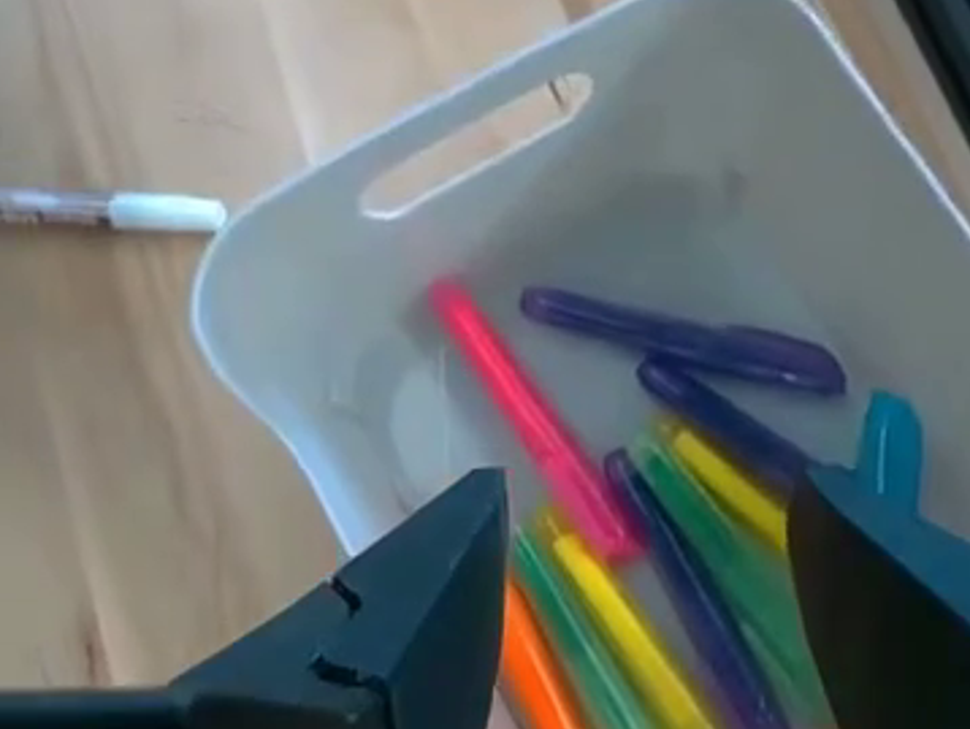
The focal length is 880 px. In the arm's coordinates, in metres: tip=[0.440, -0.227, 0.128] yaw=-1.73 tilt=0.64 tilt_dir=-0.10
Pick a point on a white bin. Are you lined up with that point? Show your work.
White bin: pixel (778, 378)
Going straight down, the gripper lands at: (636, 553)
Error right in the picture ~ 0.037 m
Error up in the picture ~ 0.044 m
Picture right, in the arm's axes = (cos(yaw), sin(yaw)) = (cos(-1.73), sin(-1.73)) = (-0.159, -0.987)
Picture up, in the arm's axes = (-sin(yaw), cos(yaw)) = (0.987, -0.159)
Move = error right * picture right + error up * picture up = 0.037 * (-0.159, -0.987) + 0.044 * (0.987, -0.159) = (0.038, -0.044) m
New position = tip + move = (0.440, -0.227) + (0.038, -0.044) = (0.478, -0.271) m
Distance to move = sqrt(0.038**2 + (-0.044)**2) = 0.058 m
Lined up (within 0.02 m)? 0.058 >= 0.02, so no
